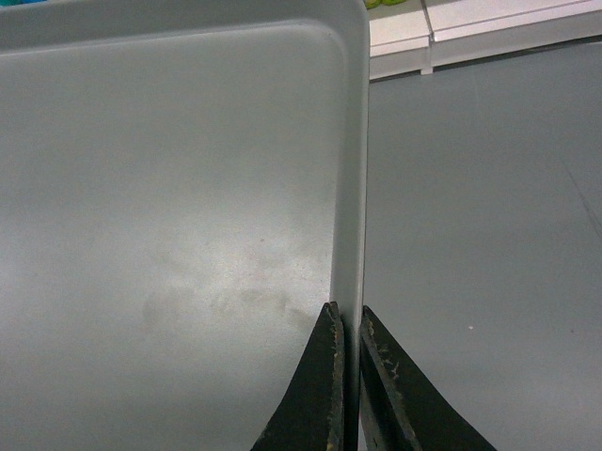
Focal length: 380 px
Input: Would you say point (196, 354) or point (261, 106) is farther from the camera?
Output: point (261, 106)
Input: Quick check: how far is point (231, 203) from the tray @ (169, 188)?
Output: about 24 mm
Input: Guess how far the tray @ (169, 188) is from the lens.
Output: about 130 mm
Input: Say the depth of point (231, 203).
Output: about 125 mm
